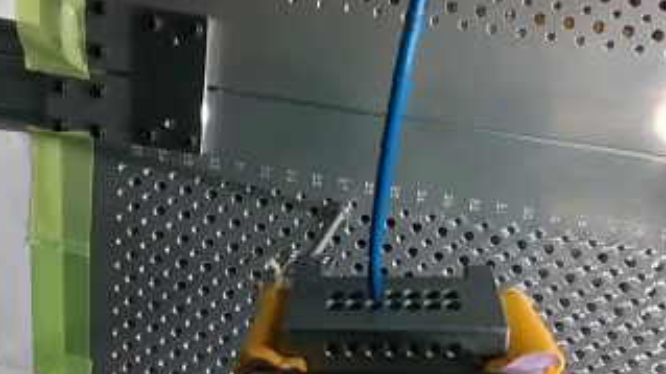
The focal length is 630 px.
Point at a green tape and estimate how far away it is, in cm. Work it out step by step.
Pixel: (44, 7)
Opposite edges: (18, 13), (85, 11)
Apparent size = sqrt((85 - 18)**2 + (13 - 11)**2) = 67 px
Physical size ~ 4.8 cm
Distance from the camera = focal length * physical size / apparent size = 630 * 4.8 / 67 = 45.1 cm
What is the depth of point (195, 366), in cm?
52.5
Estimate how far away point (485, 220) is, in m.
0.471
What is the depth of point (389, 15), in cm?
43.9
